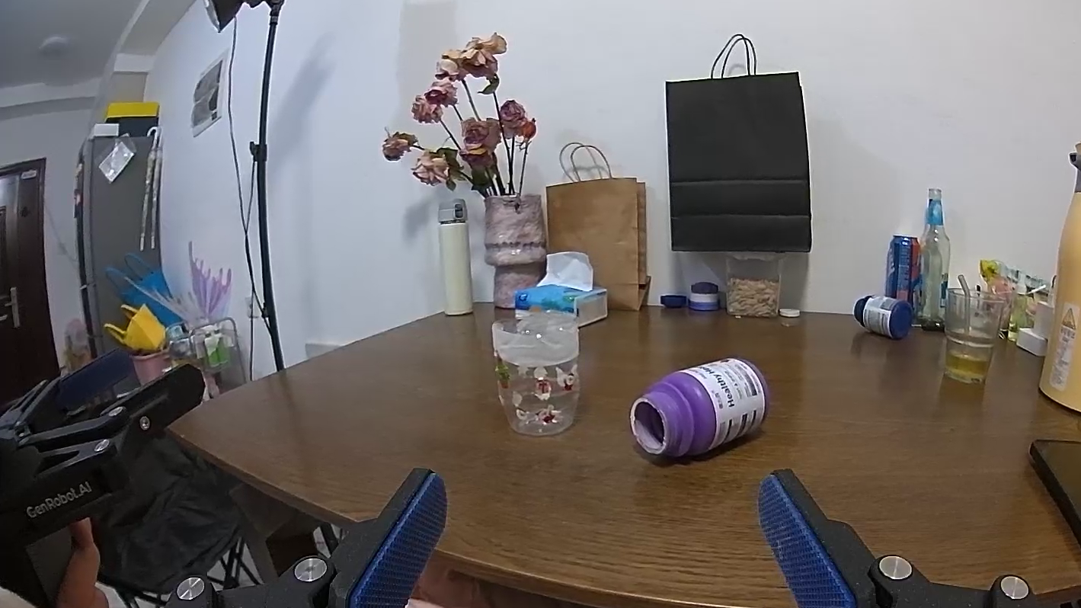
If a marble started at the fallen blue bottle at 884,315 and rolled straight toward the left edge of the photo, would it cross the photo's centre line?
yes

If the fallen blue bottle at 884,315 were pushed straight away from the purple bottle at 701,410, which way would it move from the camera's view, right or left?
right

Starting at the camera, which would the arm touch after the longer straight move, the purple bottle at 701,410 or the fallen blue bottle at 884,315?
the fallen blue bottle

